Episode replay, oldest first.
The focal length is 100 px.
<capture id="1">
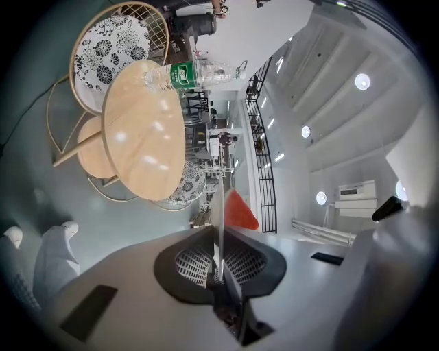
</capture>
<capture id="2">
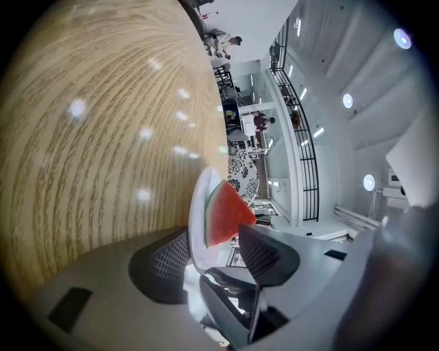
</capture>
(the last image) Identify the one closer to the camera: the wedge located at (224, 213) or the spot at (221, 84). wedge located at (224, 213)
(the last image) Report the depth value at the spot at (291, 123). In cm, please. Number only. 327.1
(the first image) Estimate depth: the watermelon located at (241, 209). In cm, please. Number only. 13.2
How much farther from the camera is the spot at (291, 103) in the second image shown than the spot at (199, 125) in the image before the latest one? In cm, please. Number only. 121.4
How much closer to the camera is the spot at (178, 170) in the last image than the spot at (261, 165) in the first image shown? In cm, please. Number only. 469.0
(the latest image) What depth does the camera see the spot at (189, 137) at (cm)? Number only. 12.1
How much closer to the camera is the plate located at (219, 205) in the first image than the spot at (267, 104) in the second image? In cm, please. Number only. 350.4
